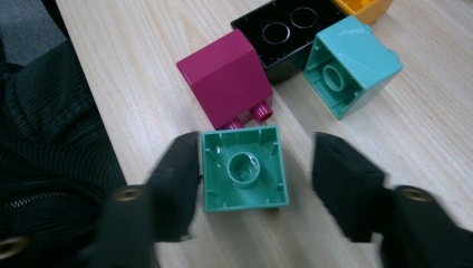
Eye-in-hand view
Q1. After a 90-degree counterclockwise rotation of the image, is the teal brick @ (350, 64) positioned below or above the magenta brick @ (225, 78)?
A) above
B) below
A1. A

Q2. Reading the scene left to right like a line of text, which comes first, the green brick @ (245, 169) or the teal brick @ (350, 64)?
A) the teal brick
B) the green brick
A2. B

